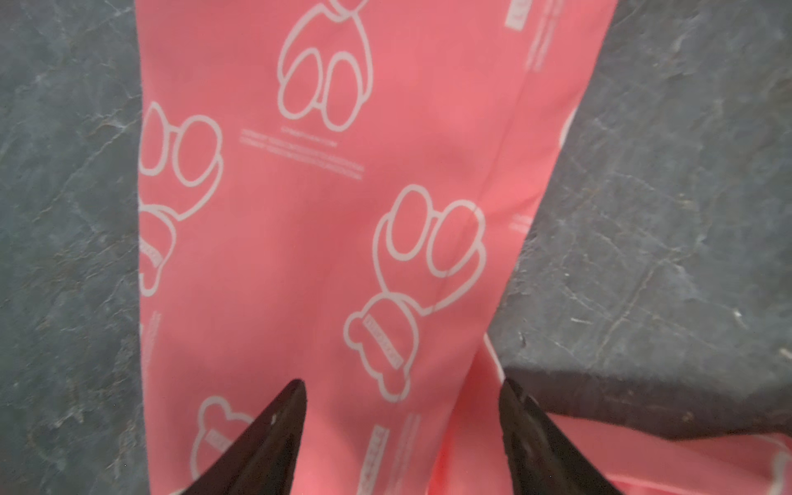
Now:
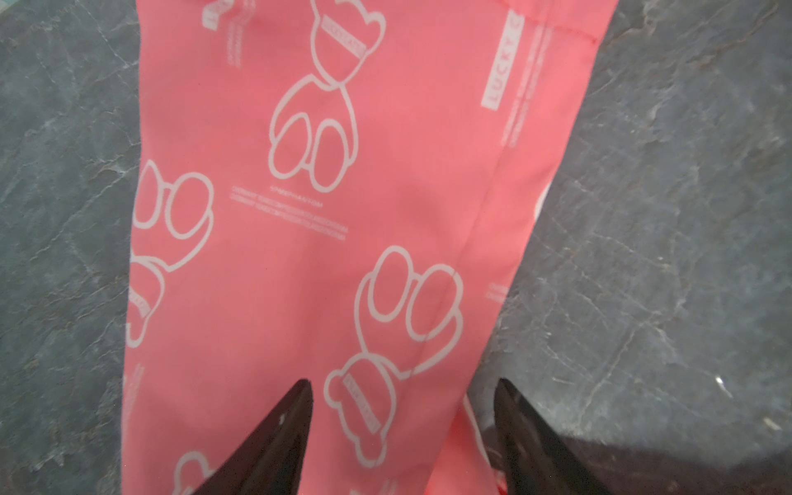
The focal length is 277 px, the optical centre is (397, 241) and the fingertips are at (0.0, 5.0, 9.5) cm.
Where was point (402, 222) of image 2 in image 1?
[421, 159]
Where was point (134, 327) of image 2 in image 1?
[147, 277]
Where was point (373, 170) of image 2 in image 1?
[389, 108]
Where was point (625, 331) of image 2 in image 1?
[644, 269]
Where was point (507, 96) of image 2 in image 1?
[533, 14]
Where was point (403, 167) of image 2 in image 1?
[420, 104]
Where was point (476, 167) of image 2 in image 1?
[499, 95]
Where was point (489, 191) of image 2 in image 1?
[511, 120]
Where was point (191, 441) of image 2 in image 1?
[212, 385]
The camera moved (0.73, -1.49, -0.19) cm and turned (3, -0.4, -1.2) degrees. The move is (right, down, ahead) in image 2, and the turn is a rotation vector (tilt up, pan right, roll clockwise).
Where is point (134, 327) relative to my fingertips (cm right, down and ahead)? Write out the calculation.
In image 1: (147, 277)
Lens distortion: small, but non-square pixels can throw off triangulation
Depth ~ 11.1 cm
Right of the camera ~ -10.6 cm
Down from the camera ~ 3.3 cm
From the fingertips = (right, down, depth) - fingertips = (-10.6, 3.3, 11.1) - (0.0, 5.0, 9.5) = (-10.6, -1.7, 1.6) cm
Would the fingertips close on that exact spot? no
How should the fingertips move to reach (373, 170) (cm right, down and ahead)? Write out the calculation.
In image 1: (389, 108)
Lens distortion: small, but non-square pixels can throw off triangulation
Depth ~ 10.7 cm
Right of the camera = (x - centre x) * depth / focal length = (373 - 397) * 10.7 / 277 = -0.9 cm
Down from the camera = (y - centre y) * depth / focal length = (170 - 241) * 10.7 / 277 = -2.7 cm
From the fingertips = (right, down, depth) - fingertips = (-0.9, -2.7, 10.7) - (0.0, 5.0, 9.5) = (-0.9, -7.7, 1.2) cm
Would the fingertips close on that exact spot? no
